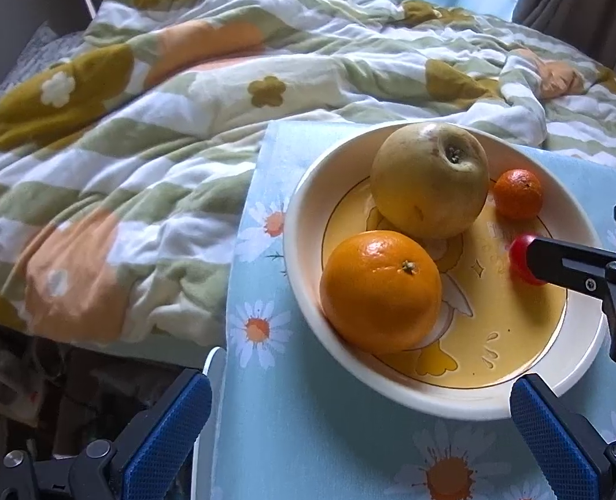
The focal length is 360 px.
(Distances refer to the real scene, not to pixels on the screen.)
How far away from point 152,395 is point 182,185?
1.331ft

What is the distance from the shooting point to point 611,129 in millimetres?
604

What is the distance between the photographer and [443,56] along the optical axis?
722mm

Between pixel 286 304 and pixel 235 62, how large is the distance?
58.6 cm

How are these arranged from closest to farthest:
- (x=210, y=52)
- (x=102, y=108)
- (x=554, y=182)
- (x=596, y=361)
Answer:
(x=596, y=361)
(x=554, y=182)
(x=102, y=108)
(x=210, y=52)

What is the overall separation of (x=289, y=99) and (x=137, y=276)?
383mm

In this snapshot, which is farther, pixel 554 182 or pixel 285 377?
pixel 554 182

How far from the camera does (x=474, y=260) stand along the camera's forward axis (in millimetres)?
205

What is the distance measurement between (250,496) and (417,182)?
0.182m

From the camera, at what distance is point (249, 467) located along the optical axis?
0.152 meters

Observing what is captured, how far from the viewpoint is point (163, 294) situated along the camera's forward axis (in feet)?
1.396

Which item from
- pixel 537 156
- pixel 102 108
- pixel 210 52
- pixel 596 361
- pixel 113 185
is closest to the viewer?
pixel 596 361

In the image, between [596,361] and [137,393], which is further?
[137,393]

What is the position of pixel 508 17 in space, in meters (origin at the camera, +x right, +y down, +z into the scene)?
(0.796, -1.019, 1.101)

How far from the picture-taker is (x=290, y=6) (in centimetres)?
66.7

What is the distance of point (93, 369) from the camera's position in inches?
24.52

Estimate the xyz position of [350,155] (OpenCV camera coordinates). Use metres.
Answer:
(0.027, -0.062, 0.227)

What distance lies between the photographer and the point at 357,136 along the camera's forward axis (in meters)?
0.224

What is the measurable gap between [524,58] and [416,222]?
30.72 inches

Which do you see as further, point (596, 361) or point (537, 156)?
point (537, 156)

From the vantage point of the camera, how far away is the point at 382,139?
0.233 metres

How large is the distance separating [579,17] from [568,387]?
5.010 feet

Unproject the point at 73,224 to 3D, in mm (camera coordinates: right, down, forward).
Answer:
(-386, -47, 489)
